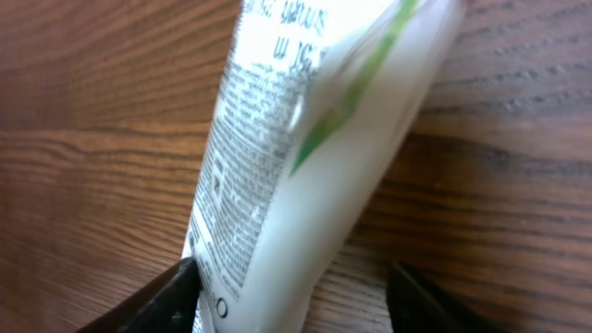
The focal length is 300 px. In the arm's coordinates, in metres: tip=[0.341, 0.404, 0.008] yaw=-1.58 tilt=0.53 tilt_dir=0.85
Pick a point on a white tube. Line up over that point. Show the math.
White tube: pixel (336, 59)
Going straight down, the gripper lands at: (292, 275)
Offset right in the picture: about 0.017 m
Offset up in the picture: about 0.061 m
Picture right, in the arm's axes = (cos(yaw), sin(yaw)) = (cos(-1.58), sin(-1.58)) = (-0.009, -1.000)
Picture up, in the arm's axes = (-sin(yaw), cos(yaw)) = (1.000, -0.009)
Move = offset right * picture right + offset up * picture up = 0.017 * (-0.009, -1.000) + 0.061 * (1.000, -0.009) = (0.061, -0.018) m
New position = tip + move = (0.341, 0.404) + (0.061, -0.018) = (0.402, 0.386) m
Distance to move = sqrt(0.061^2 + (-0.018)^2) = 0.064 m
Lined up before moving (within 0.02 m)? 0.064 >= 0.02, so no
